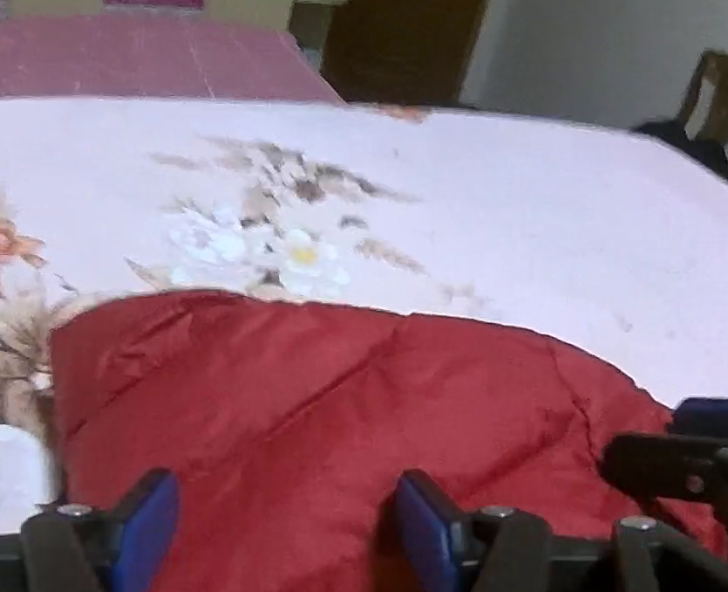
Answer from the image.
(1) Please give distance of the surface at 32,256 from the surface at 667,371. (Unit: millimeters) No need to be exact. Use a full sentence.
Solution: In the real scene, the surface at 32,256 and the surface at 667,371 are separated by 397 mm, point to point.
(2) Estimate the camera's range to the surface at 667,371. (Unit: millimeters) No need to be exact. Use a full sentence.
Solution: From where the picture was taken, the surface at 667,371 is about 401 mm away.
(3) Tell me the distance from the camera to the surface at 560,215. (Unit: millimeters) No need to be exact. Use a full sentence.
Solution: The distance from the camera to the surface at 560,215 is 561 mm.
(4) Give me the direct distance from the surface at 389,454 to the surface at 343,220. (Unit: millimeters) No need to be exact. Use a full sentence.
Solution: Going straight from the surface at 389,454 to the surface at 343,220 covers 314 mm.
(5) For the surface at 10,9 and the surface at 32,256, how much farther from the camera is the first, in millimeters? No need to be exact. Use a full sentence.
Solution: The difference in camera distance, the surface at 10,9 minus the surface at 32,256, is 1502 mm.
